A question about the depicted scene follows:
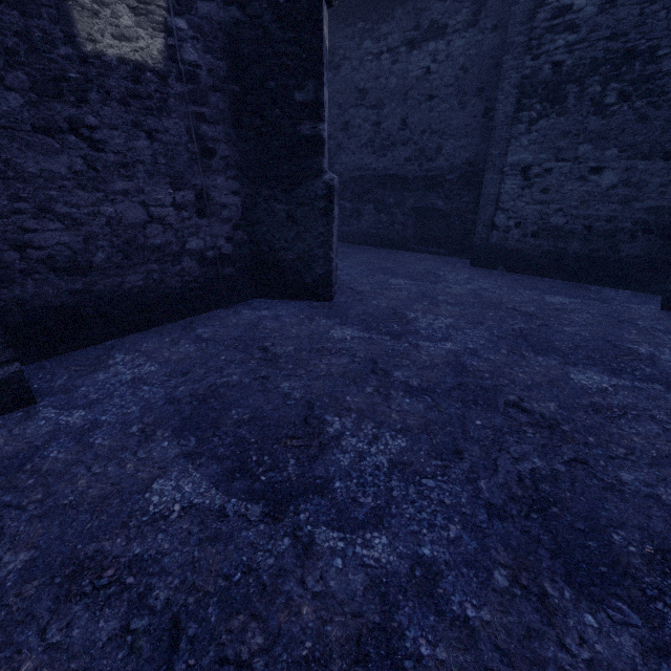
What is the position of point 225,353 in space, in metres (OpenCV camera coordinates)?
(-1.56, 0.26, 4.79)

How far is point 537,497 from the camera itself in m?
2.61

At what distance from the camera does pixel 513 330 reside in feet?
18.0

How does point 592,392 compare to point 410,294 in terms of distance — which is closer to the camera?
point 592,392

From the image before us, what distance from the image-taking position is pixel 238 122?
568 cm

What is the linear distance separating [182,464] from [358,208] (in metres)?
11.1

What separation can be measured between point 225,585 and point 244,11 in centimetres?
710

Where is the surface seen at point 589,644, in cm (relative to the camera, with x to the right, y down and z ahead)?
(135, 164, 178)

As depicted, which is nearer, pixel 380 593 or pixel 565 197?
pixel 380 593

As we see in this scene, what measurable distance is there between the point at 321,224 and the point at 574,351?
4540mm

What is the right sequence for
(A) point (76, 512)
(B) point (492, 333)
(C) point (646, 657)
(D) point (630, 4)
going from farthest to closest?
(D) point (630, 4)
(B) point (492, 333)
(A) point (76, 512)
(C) point (646, 657)

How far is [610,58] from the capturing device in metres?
6.49

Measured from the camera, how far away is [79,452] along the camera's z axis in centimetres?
306

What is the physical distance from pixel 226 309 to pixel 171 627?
16.9 feet

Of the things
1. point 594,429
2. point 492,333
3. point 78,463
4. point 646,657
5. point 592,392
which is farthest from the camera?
point 492,333

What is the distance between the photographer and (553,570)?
2117 millimetres

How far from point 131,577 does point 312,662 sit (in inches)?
48.3

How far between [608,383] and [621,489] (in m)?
1.84

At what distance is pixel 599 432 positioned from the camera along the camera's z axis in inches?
129

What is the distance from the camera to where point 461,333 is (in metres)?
5.37

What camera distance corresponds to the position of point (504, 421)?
3.42 m

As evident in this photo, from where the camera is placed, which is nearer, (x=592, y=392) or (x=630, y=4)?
(x=592, y=392)

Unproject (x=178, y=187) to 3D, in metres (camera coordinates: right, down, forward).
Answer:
(-2.48, -2.35, 5.32)
